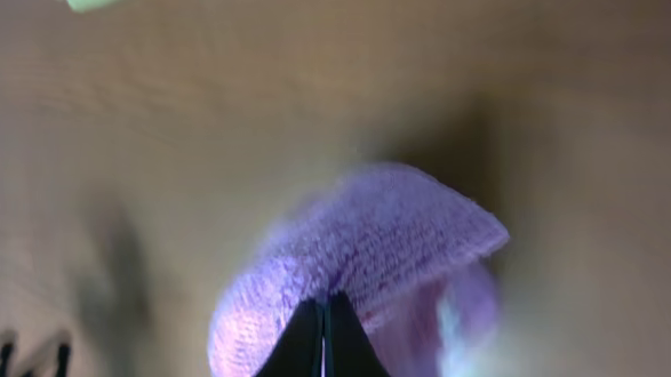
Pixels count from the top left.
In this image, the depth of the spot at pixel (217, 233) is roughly 34.9 centimeters.
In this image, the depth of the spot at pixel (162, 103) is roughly 36.9 centimeters.
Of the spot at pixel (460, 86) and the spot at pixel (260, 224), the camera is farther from the spot at pixel (260, 224).
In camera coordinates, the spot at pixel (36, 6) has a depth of 44.7 centimeters.
